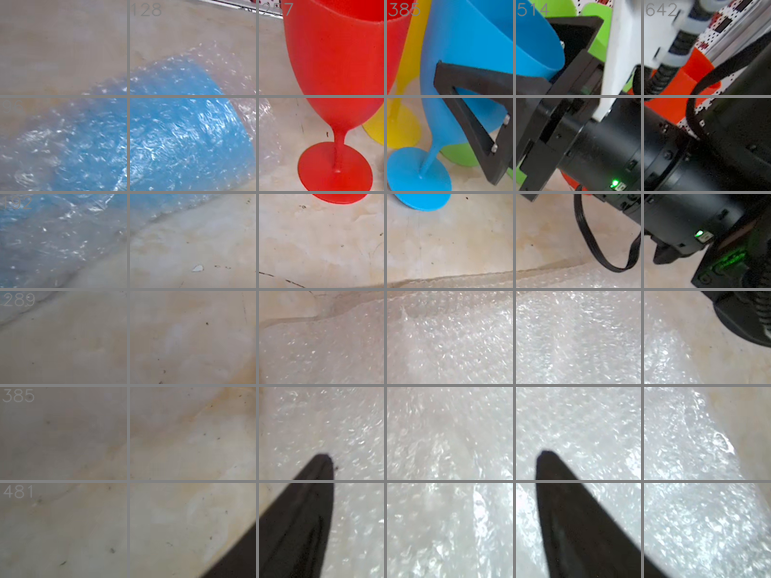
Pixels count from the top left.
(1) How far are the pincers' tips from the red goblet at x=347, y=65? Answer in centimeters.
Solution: I'd put it at 21.9 cm.
